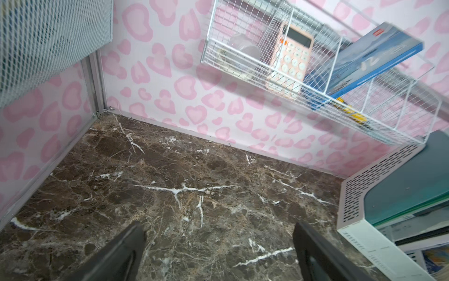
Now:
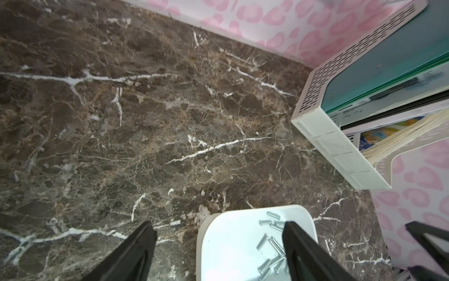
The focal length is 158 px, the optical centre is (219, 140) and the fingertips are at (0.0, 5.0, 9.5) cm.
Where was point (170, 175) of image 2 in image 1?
[237, 280]
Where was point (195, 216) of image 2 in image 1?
out of view
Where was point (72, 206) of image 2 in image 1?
out of view
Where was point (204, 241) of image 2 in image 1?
out of view
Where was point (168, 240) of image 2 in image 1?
out of view
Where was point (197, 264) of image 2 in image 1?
out of view
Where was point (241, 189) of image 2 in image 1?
out of view
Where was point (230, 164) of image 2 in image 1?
[288, 274]
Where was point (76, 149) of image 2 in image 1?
[173, 244]
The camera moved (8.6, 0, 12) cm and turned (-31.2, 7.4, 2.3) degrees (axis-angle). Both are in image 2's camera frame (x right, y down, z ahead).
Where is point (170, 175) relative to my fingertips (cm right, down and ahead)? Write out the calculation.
Same point in image 1: (237, 280)
Lens distortion: small
Corrected for the turn = (237, 280) rotated by (31.2, -7.4, -2.3) degrees = (217, 168)
Shift in x = 217 - 170 = 47 px
Pixels from centre = 217 - 219 = -2 px
Depth = (focal length * move right - pixels from centre * move ahead) / shift = (158 * 8.6 - (-2) * 12) / 47 = (1358.8 - (-24)) / 47 = 1382.8 / 47 = 29.4 cm
Right of the camera: about -9.2 cm
Down from the camera: about 6.2 cm
From the fingertips = (right, down, depth) - fingertips = (-9.2, 6.2, 29.4) - (0.0, 5.0, 9.5) = (-9.2, 1.2, 19.9) cm
Would closing now pinch that exact spot? no
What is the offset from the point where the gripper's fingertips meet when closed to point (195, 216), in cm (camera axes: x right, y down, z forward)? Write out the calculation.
Same point in image 1: out of view, so can't triangulate
Estimated depth: about 29.0 cm
Right of the camera: about -4.5 cm
Down from the camera: about 13.2 cm
From the fingertips = (right, down, depth) - fingertips = (-4.5, 13.2, 29.0) - (0.0, 5.0, 9.5) = (-4.5, 8.2, 19.5) cm
Would closing now pinch that exact spot? no
